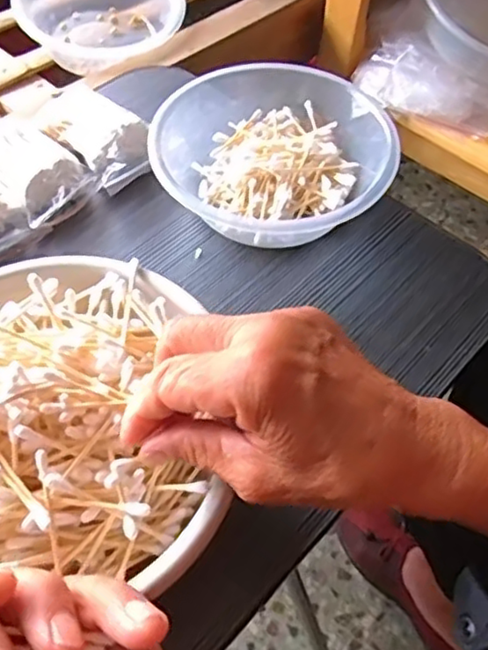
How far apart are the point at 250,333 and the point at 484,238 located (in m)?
0.955

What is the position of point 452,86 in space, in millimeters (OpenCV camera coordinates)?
(204, -233, 614)

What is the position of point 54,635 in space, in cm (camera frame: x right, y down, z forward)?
(-6.0, 9.8, 21.4)

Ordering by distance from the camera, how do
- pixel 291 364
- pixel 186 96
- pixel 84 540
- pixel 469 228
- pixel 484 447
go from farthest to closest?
pixel 469 228, pixel 186 96, pixel 84 540, pixel 484 447, pixel 291 364

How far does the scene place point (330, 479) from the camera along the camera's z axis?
24.7cm

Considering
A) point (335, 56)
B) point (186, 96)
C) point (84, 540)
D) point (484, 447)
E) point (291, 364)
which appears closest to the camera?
point (291, 364)

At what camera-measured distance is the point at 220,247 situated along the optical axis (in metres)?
0.451

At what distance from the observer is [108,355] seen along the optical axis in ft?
1.052

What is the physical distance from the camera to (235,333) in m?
0.263

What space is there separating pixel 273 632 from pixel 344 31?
0.678 metres

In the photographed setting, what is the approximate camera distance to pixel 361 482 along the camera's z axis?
0.245 metres

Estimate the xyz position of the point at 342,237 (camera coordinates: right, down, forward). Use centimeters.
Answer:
(7.1, -6.3, 46.2)

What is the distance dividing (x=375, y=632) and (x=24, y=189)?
634 millimetres

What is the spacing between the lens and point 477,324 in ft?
1.395

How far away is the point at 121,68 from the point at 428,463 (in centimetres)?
48.9

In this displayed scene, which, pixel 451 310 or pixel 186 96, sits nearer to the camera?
pixel 451 310

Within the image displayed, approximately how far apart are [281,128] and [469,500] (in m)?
0.326

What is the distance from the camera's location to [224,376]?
0.244 meters

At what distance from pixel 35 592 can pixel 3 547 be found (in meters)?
0.073

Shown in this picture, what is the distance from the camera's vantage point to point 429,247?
0.456 metres

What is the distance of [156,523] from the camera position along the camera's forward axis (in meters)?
0.320

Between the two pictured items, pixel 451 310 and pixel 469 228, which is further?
pixel 469 228

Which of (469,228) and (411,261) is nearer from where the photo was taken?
(411,261)
